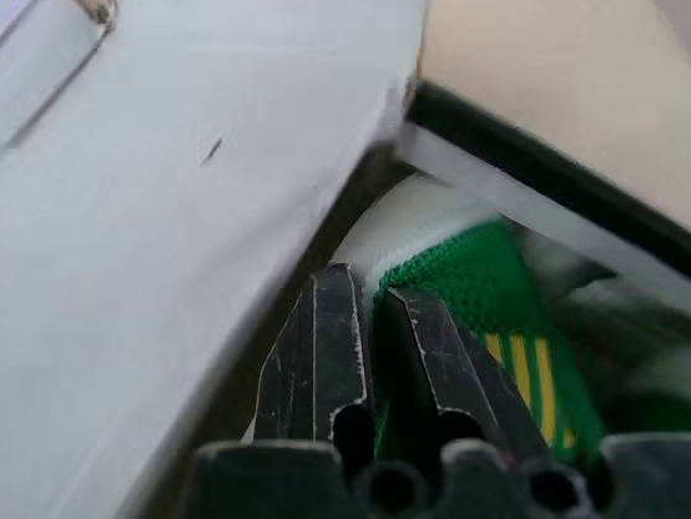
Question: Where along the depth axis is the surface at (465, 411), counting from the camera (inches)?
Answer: I'd say 2.5 in.

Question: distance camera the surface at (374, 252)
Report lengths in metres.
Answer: It's about 0.102 m away.

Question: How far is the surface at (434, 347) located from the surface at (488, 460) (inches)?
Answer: It's about 0.7 in.

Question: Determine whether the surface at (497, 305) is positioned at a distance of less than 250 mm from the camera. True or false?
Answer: true

